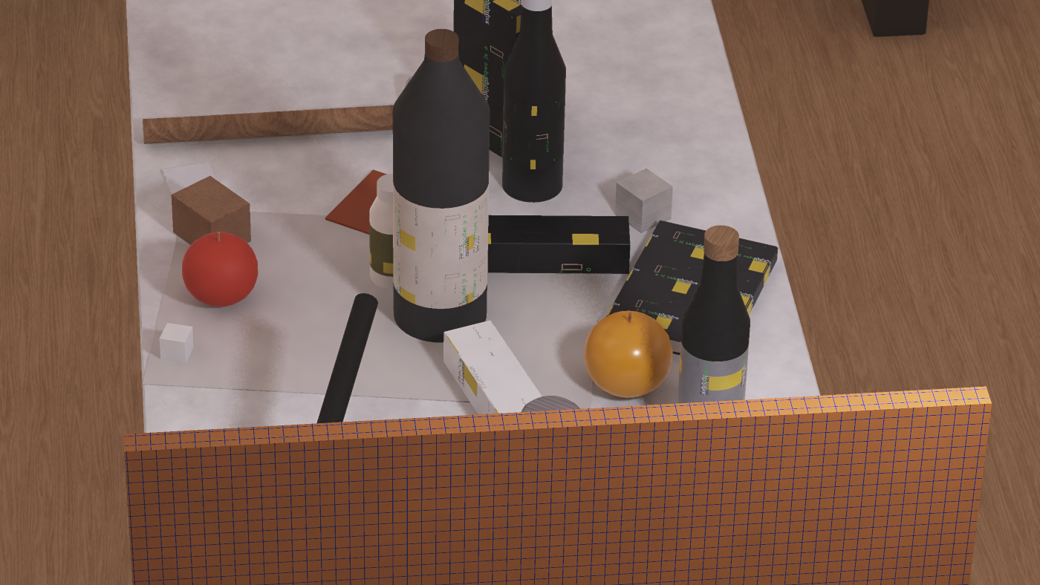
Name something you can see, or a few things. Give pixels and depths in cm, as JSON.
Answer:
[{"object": "hammer", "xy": [268, 124], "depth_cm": 364.2}, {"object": "box", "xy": [559, 244], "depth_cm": 346.4}]

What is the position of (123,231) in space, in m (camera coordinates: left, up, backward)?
(0.517, 0.079, -4.752)

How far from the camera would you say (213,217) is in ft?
11.38

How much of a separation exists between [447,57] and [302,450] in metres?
0.68

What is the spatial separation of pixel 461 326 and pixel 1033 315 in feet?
4.73

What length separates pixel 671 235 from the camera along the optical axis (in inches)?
138.25

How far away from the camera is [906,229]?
4.79 meters

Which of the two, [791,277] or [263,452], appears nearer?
[263,452]

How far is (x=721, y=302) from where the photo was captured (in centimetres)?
317.4

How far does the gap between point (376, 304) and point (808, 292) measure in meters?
1.51

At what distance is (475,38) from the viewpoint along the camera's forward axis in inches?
141.16

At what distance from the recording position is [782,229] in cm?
478.2

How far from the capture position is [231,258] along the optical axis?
3.40 meters

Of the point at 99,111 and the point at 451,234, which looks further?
the point at 99,111

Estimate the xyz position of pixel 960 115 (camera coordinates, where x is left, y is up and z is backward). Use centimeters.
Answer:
(-60.5, 24.3, -500.0)

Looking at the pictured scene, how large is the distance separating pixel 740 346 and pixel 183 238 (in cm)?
61.6

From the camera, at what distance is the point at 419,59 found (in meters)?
3.77
